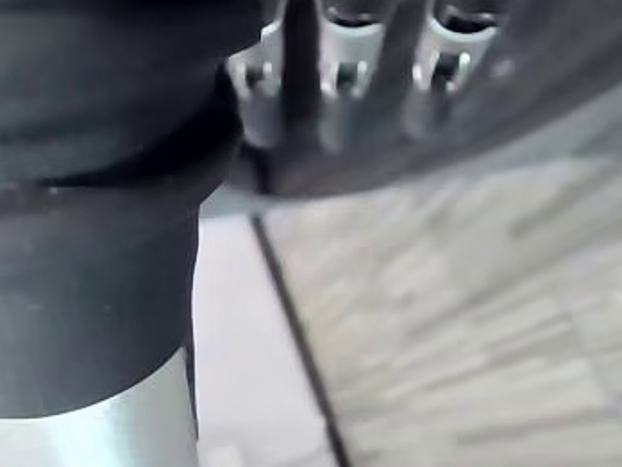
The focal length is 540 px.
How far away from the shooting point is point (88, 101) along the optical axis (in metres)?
0.06

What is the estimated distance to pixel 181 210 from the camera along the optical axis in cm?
7.0

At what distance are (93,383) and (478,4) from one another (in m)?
0.09

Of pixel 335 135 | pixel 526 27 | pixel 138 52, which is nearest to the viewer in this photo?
pixel 138 52

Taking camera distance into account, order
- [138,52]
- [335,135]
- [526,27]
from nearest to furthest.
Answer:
[138,52] < [335,135] < [526,27]

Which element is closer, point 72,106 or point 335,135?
point 72,106

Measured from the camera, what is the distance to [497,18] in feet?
0.34

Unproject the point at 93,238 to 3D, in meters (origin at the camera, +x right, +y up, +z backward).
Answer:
(-0.026, 0.000, -0.065)

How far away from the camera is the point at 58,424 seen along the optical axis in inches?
3.32

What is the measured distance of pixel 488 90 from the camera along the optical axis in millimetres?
243

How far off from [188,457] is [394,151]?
10.5 cm

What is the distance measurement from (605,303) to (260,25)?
854 millimetres

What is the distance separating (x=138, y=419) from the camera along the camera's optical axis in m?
0.09

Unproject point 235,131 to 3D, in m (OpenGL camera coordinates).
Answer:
(-0.011, 0.014, -0.076)

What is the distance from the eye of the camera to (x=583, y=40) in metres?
0.16

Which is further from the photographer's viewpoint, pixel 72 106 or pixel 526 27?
pixel 526 27

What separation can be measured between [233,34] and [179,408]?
0.07 metres

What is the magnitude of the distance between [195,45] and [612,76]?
0.556 feet

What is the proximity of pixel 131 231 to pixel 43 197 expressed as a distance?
0.034ft

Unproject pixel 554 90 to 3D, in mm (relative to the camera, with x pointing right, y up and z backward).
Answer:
(84, 49, -179)

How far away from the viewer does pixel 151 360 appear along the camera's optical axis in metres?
0.08

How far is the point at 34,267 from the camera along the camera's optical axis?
0.213ft
